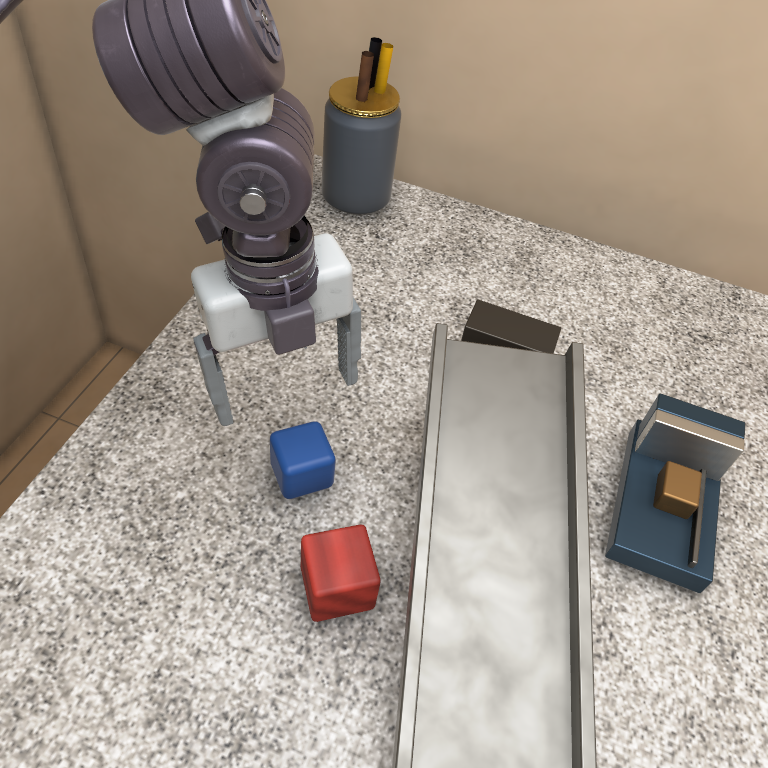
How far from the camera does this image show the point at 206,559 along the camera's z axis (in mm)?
675

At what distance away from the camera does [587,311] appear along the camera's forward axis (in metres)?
0.956

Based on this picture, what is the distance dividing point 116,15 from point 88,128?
3.944 feet

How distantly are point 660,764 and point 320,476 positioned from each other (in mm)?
386

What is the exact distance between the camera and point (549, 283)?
0.985 m

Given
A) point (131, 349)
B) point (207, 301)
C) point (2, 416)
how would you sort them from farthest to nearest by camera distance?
1. point (131, 349)
2. point (2, 416)
3. point (207, 301)

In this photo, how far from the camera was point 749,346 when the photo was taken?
94.4 cm

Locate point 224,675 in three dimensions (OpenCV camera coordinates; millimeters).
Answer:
(-135, 247, 609)

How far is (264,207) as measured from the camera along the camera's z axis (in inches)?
16.70

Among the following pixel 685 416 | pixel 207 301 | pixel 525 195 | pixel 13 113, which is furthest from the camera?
pixel 13 113

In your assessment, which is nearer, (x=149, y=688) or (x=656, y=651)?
(x=149, y=688)

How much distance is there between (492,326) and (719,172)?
51.0cm

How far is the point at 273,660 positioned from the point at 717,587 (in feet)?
1.433

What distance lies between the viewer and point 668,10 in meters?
0.924

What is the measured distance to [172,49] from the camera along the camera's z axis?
364 millimetres

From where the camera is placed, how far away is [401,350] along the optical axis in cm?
87.5

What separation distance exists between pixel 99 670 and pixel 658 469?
0.570 m

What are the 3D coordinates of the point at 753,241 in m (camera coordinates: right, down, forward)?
(0.565, -0.218, 1.097)

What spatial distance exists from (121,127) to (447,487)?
1126 mm

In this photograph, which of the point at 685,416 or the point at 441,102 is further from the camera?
the point at 441,102

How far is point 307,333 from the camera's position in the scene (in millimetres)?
520

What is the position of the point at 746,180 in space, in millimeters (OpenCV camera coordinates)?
(524, -294, 1037)

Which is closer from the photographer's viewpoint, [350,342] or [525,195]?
[350,342]
